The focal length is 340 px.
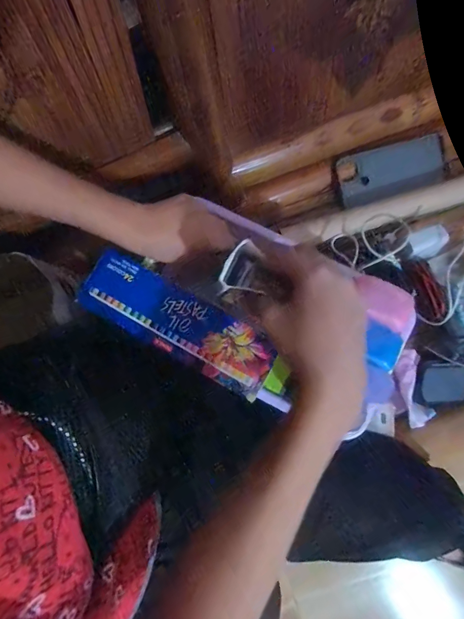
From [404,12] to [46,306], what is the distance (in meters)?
0.473

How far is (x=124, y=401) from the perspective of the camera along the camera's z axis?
0.333 meters

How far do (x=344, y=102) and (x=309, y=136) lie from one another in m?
0.053

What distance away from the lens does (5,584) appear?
165 millimetres

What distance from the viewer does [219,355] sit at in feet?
1.138

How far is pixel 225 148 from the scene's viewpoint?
0.433m

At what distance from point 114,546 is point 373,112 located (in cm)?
54.3

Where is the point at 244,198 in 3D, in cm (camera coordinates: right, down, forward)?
(1.8, -16.0, 49.3)

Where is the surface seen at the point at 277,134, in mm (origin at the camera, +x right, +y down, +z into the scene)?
(58, -220, 433)

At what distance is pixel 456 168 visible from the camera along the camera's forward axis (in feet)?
1.725

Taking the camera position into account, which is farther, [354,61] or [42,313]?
[354,61]

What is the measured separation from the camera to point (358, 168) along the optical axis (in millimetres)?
509

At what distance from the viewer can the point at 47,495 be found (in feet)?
0.654

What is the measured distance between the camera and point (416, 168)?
0.523 metres

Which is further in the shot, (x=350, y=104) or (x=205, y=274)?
(x=350, y=104)

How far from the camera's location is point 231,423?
1.092ft

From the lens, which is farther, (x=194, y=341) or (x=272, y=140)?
(x=272, y=140)

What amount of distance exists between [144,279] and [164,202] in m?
0.083

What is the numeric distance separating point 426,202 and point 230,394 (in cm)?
39.3

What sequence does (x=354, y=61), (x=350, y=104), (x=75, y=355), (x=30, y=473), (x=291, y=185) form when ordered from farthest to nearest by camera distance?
(x=291, y=185)
(x=350, y=104)
(x=354, y=61)
(x=75, y=355)
(x=30, y=473)

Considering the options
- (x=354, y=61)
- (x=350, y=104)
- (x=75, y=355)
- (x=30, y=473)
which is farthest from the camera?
(x=350, y=104)

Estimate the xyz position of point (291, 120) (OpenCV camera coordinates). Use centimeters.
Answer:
(7.3, -23.3, 42.2)

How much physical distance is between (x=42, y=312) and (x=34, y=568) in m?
0.228
